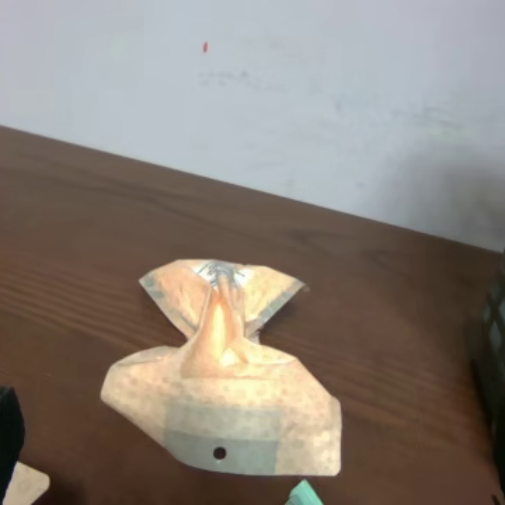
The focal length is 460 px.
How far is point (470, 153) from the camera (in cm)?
54.0
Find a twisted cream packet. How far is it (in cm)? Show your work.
Pixel: (220, 394)
Endpoints: (111, 367), (303, 367)
Apparent span = 303 - 111 = 192 px
Real span ~ 11.9 cm
Depth = focal length * real span / apparent span = 460 * 11.9 / 192 = 28.5 cm
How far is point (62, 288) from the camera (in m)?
0.38
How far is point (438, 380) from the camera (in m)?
0.36
